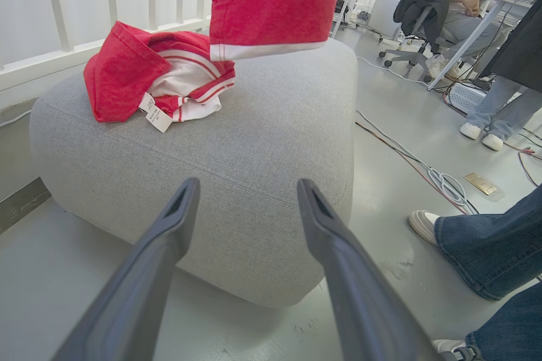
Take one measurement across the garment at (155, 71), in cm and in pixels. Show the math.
True size ≈ 21.0 cm
Edges: (84, 72), (234, 71)
Size in the image = sqrt((234 - 84)^2 + (72 - 71)^2) = 150 px
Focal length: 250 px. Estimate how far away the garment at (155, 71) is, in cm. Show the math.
Distance = focal length * true size / size in the image = 250 * 21.0 / 150 = 35.0 cm
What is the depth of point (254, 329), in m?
0.479
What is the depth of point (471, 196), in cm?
95.3
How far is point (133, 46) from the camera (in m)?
0.308
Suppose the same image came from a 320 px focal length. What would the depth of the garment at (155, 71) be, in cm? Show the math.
Distance = focal length * true size / size in the image = 320 * 21.0 / 150 = 44.8 cm
